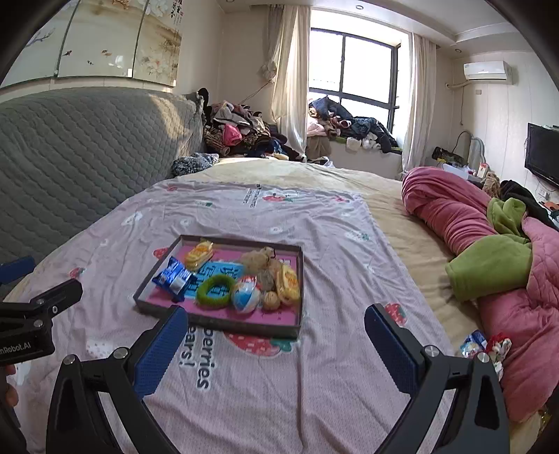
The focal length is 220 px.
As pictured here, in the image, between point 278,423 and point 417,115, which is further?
point 417,115

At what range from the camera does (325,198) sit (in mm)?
844

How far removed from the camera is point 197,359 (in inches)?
10.54

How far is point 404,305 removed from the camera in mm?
375

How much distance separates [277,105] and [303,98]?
326 millimetres

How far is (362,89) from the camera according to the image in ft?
8.337

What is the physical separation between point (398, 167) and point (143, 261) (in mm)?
3076

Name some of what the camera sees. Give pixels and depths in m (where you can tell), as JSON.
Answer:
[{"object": "shallow dark box", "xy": [146, 304], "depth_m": 0.316}, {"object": "TV", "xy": [543, 157]}, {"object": "strawberry-print sheet", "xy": [314, 384], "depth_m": 0.245}, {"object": "green fuzzy ring", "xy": [214, 291]}, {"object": "blue snack packet", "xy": [173, 277], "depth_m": 0.362}, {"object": "blue-and-white egg toy", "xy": [246, 296], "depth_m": 0.330}]

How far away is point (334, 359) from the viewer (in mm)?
280

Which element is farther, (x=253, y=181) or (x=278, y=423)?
(x=253, y=181)

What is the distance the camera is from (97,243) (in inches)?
18.31

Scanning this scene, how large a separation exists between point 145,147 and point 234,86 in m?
1.899

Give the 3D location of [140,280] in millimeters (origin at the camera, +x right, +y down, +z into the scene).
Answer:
(-296, 79, 392)

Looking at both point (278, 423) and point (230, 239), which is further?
point (230, 239)

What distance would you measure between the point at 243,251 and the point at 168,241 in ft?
0.696

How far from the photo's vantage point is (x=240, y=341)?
1.012 ft

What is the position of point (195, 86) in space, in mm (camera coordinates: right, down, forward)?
(-832, -1610, 1631)

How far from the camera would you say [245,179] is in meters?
1.065
